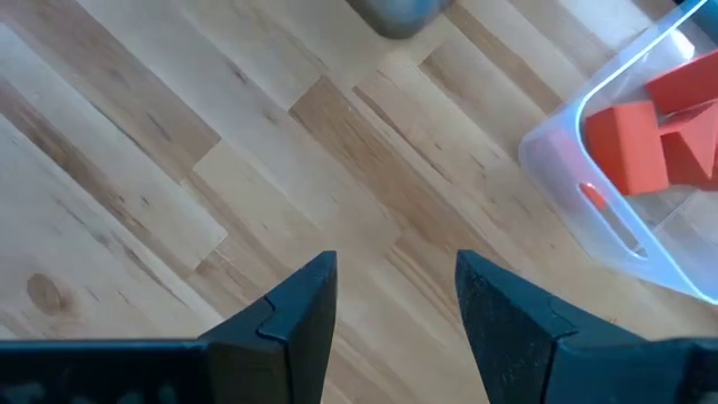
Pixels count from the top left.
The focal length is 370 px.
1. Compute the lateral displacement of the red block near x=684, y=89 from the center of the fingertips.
The left/right displacement of the red block near x=684, y=89 relative to the tool tip is 21.3 centimetres right.
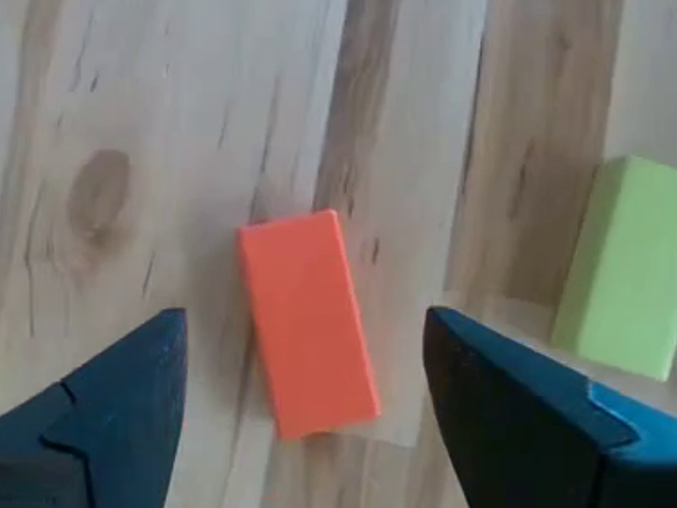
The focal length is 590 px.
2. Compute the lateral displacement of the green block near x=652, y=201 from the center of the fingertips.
The left/right displacement of the green block near x=652, y=201 relative to the tool tip is 10.7 centimetres right.
